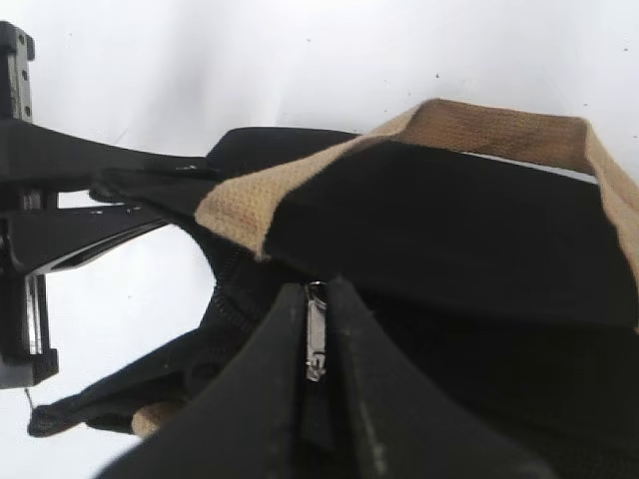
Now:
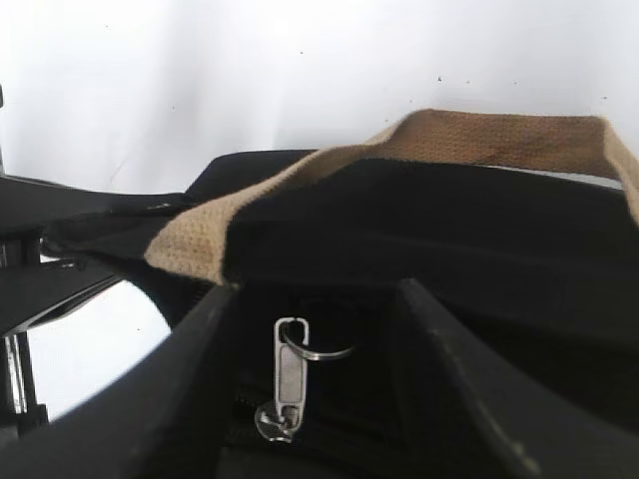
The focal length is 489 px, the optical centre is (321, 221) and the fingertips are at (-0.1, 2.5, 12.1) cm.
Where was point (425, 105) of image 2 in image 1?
[433, 95]
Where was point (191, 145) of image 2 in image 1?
[194, 118]
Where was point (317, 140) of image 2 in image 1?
[318, 121]
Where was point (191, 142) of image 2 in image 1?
[195, 115]
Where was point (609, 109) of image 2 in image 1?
[588, 109]
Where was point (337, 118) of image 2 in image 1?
[340, 101]
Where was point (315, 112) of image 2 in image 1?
[318, 94]
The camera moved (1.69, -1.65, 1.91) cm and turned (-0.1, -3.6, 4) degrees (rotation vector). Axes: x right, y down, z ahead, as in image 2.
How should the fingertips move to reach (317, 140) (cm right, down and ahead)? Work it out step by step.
Match in image 1: (318, 121)
Lens distortion: small
Corrected for the turn = (318, 121) rotated by (0.1, 3.6, -4) degrees = (342, 119)
Parallax in x = 342 − 317 = 25 px
Pixels from centre = 342 − 321 = 21 px
Depth = (focal length × move right − pixels from centre × move ahead) / parallax = (489 × 1.69 − 21 × 1.91) / 25 = (826.41 − 40.11) / 25 = 786.3 / 25 = 31.5 cm
Right of the camera = (x − centre x) × depth / focal length = (317 − 321) × 31.5 / 489 = -0.3 cm
Down from the camera = (y − centre y) × depth / focal length = (140 − 221) × 31.5 / 489 = -5.2 cm
From the fingertips = (right, down, depth) − fingertips = (-0.3, -5.2, 31.5) − (-0.1, 2.5, 12.1) = (-0.2, -7.7, 19.4) cm
Between the fingers? no
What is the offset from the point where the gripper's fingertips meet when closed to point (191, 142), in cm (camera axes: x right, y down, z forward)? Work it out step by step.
Match in image 1: (195, 115)
Lens distortion: small
Corrected for the turn = (195, 115) rotated by (0.1, 3.6, -4) degrees = (220, 124)
Parallax in x = 220 − 191 = 29 px
Pixels from centre = 220 − 321 = -101 px
Depth = (focal length × move right − pixels from centre × move ahead) / parallax = (489 × 1.69 − (-101) × 1.91) / 29 = (826.41 − (-192.91)) / 29 = 1019.32 / 29 = 35.1 cm
Right of the camera = (x − centre x) × depth / focal length = (191 − 321) × 35.1 / 489 = -9.3 cm
Down from the camera = (y − centre y) × depth / focal length = (142 − 221) × 35.1 / 489 = -5.7 cm
From the fingertips = (right, down, depth) − fingertips = (-9.3, -5.7, 35.1) − (-0.1, 2.5, 12.1) = (-9.2, -8.2, 23.0) cm
Between the fingers? no
